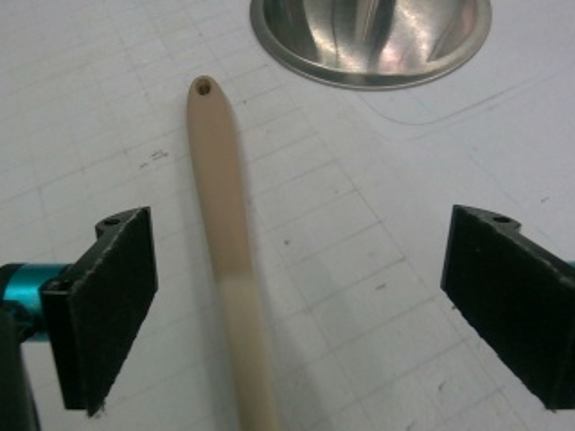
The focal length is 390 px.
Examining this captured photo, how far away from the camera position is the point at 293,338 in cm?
15.4

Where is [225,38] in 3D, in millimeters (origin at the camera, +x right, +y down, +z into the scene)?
(-39, -110, 240)

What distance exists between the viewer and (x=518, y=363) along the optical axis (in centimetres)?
7.9

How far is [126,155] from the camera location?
0.653 feet

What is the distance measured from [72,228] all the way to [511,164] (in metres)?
0.210

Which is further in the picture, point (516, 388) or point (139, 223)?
point (516, 388)

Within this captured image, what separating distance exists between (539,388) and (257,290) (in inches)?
4.21

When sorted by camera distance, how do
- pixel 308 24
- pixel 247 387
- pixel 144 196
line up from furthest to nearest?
pixel 308 24 > pixel 144 196 > pixel 247 387

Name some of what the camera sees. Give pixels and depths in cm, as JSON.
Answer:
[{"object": "handle", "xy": [223, 196], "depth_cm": 18.0}]

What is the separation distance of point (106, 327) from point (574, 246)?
182 mm

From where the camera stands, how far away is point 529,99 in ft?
0.682

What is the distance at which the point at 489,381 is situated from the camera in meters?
0.146

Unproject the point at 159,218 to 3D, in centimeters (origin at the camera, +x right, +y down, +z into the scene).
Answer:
(-6.1, 0.1, 18.1)

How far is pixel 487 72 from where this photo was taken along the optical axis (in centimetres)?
21.8

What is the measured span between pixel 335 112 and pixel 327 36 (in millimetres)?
54

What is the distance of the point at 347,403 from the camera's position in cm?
14.3

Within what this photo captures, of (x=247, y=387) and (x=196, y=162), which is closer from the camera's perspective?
(x=247, y=387)

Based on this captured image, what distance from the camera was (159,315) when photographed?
0.522 ft
